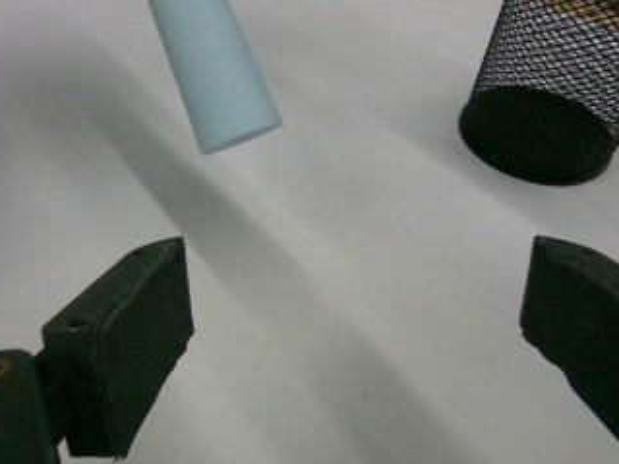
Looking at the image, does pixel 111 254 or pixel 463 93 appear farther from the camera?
pixel 463 93

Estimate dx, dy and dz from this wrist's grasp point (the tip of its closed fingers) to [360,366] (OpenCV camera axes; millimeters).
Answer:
(7, 42, 38)

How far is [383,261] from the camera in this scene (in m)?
0.180

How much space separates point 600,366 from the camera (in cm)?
7.1

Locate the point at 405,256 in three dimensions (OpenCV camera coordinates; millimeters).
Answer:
(42, 11, 182)

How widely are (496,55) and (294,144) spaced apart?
10.9 centimetres

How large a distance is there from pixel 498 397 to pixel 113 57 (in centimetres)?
30.1

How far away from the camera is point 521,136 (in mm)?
202

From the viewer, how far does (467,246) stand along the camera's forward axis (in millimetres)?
186

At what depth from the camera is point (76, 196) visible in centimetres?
20.3

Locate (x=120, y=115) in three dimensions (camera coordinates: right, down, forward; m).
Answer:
(-0.108, -0.067, 0.244)

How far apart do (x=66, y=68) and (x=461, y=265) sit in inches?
10.68

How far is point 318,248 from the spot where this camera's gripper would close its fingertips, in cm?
7.3

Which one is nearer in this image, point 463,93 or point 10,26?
point 463,93

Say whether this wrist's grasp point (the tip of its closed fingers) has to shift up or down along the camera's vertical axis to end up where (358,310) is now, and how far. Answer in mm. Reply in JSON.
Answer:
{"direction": "down", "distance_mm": 24}

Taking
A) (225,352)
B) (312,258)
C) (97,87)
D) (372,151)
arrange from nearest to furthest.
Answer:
1. (225,352)
2. (312,258)
3. (372,151)
4. (97,87)

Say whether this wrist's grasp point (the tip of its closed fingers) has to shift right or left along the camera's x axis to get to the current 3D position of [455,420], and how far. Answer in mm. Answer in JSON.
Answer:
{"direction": "right", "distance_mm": 37}

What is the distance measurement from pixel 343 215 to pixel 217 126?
77 mm

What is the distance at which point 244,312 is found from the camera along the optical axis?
0.539 ft

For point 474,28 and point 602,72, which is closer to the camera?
point 602,72

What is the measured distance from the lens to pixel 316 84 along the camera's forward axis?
0.881ft

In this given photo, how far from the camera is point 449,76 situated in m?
0.277

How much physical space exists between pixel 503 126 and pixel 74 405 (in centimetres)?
21.0

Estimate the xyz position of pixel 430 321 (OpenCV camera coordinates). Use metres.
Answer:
(0.047, 0.035, 0.162)

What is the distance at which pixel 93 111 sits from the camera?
0.808 ft

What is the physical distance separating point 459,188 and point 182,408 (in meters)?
0.158

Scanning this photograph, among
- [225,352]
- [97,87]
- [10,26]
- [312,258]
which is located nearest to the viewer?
[225,352]
